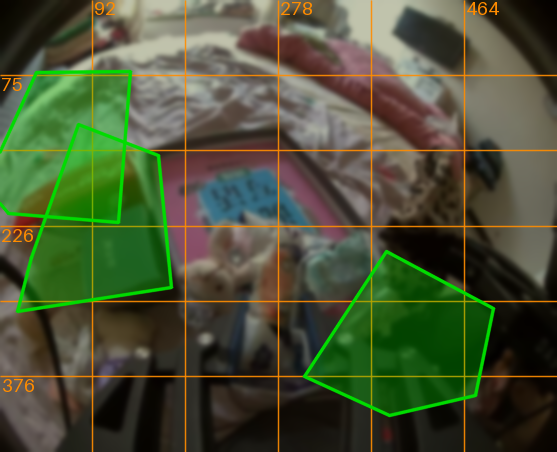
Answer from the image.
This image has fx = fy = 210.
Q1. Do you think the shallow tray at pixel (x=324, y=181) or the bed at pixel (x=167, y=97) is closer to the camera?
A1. The shallow tray.

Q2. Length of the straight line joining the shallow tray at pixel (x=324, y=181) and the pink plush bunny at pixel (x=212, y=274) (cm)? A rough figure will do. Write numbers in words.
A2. Twenty-one centimetres.

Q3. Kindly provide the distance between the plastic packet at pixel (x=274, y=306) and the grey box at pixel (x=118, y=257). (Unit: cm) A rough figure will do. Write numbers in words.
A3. Thirteen centimetres.

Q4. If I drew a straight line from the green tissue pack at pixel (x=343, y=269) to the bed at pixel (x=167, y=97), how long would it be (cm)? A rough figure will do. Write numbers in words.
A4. Fifty-one centimetres.

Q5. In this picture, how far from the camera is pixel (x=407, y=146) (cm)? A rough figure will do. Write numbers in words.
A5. Fifty-five centimetres.

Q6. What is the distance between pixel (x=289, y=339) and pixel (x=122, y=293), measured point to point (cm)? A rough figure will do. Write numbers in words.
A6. Thirteen centimetres.

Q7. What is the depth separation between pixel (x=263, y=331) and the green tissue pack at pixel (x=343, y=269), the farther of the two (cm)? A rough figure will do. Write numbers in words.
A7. Ten centimetres.

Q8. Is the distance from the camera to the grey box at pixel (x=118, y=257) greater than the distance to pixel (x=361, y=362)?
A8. Yes.

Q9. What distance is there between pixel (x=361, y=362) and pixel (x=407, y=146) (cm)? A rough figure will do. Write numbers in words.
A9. Seventy-three centimetres.

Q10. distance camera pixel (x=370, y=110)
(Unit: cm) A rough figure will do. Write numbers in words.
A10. Sixty-two centimetres.

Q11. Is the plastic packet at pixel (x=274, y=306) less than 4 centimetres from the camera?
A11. No.

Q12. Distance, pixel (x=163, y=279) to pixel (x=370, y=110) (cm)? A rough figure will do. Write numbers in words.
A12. Eighty-two centimetres.

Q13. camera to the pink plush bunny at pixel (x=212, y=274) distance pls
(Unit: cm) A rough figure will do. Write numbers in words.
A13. Seventeen centimetres.

